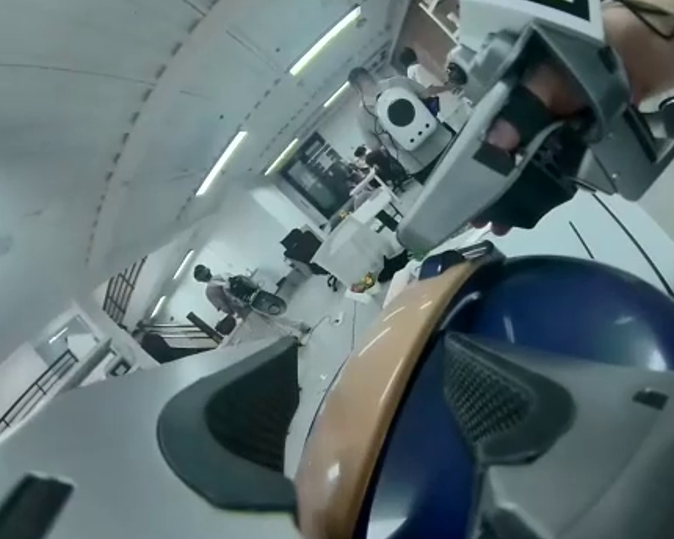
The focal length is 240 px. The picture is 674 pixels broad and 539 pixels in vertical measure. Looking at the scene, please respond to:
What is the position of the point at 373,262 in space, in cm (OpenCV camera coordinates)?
(25.3, -4.6, 162.7)

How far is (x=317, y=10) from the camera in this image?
1.880 m

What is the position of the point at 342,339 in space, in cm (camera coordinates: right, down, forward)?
(4.9, 74.1, 251.9)

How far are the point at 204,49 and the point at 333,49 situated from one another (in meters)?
2.881

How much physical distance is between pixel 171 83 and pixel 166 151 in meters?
1.122

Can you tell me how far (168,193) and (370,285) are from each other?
3493 millimetres

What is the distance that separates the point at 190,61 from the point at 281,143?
393.1 cm

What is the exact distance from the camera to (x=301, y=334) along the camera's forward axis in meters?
3.468

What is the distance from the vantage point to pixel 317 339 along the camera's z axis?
2.980 m

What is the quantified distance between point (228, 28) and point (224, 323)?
353.3 centimetres

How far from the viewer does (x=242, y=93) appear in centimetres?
257.9

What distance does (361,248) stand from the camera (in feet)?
5.431

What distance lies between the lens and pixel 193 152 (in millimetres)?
2900

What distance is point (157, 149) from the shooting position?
2190 millimetres

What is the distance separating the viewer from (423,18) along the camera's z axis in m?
2.431

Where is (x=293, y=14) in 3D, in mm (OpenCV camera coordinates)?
(-621, -2813, 1747)

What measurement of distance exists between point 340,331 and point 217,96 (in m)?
3.115

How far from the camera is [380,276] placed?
5.180 feet
